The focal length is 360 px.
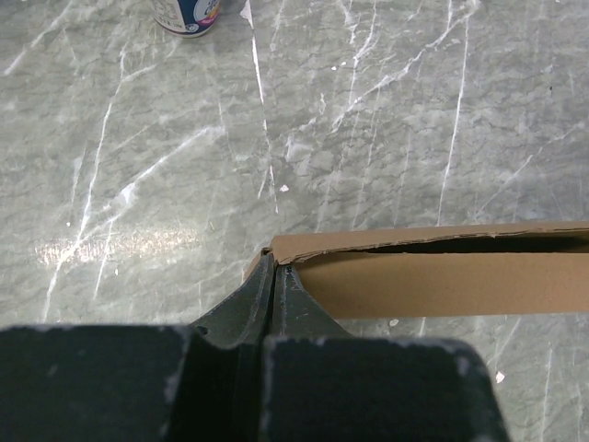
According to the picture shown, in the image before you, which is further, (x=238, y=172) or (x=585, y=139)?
(x=585, y=139)

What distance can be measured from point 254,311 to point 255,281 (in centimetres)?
2.4

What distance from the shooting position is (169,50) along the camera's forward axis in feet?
0.979

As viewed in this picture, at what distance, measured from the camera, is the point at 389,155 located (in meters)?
0.319

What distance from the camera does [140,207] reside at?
10.84 inches

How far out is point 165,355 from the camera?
0.033 metres

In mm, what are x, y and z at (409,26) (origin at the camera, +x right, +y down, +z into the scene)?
(112, -190, 344)

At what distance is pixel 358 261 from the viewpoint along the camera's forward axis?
0.528 feet

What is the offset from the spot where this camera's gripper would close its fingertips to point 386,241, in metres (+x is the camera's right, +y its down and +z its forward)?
(0.049, -0.009, 0.017)

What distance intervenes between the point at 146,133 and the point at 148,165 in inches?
1.02

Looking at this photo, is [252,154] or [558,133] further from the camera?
[558,133]

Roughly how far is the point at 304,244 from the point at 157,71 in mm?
224

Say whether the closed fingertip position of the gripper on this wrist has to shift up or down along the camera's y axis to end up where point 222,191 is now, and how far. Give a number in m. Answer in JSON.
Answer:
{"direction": "up", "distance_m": 0.043}

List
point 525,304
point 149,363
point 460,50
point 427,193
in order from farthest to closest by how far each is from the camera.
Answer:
point 460,50
point 427,193
point 525,304
point 149,363

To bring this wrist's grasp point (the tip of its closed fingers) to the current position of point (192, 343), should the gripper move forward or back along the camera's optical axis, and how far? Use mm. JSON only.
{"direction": "back", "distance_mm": 113}

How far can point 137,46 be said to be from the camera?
11.57 inches

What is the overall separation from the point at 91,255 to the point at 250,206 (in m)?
0.124

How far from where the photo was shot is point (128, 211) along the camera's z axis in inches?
10.76

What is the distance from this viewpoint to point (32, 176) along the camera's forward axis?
0.870 ft

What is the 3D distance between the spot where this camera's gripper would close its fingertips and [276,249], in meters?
0.007

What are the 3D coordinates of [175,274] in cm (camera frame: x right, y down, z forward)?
(-8.9, 3.9, 27.3)

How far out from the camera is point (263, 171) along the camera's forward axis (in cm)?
29.7

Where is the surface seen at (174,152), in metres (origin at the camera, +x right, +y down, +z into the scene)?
(-0.095, -0.056, 0.286)

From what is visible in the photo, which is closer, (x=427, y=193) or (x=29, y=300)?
(x=29, y=300)

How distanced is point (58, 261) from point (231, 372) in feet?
0.879

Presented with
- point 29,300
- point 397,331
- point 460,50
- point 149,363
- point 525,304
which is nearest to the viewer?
point 149,363

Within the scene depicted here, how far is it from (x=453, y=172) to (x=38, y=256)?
0.345 m
